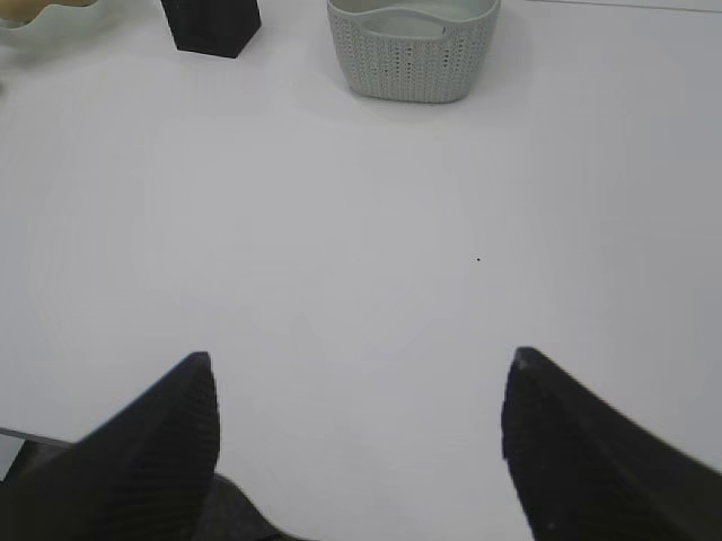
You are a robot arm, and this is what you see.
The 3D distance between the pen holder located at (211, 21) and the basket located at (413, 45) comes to 22.7 centimeters.
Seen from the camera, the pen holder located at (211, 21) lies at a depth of 56.5 centimeters.
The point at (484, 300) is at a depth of 38.3 centimeters.
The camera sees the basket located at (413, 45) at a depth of 46.8 centimeters.
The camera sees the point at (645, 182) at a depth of 44.8 centimeters.
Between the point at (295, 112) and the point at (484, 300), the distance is 26.2 centimeters.
